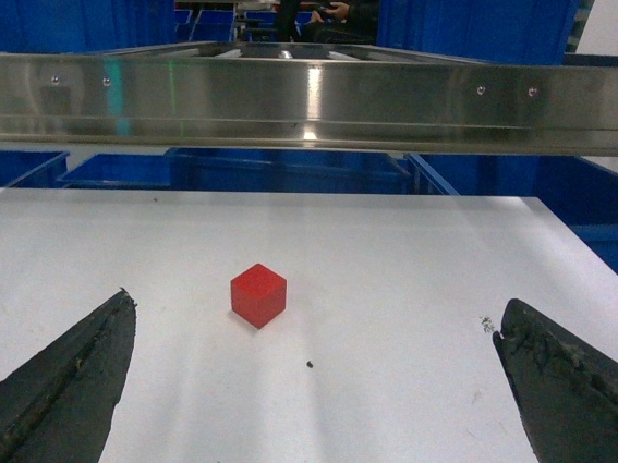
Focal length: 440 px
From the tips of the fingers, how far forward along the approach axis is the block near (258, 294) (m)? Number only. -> 0.203
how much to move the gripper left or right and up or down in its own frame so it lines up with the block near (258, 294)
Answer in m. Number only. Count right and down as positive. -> (-0.028, 0.170)
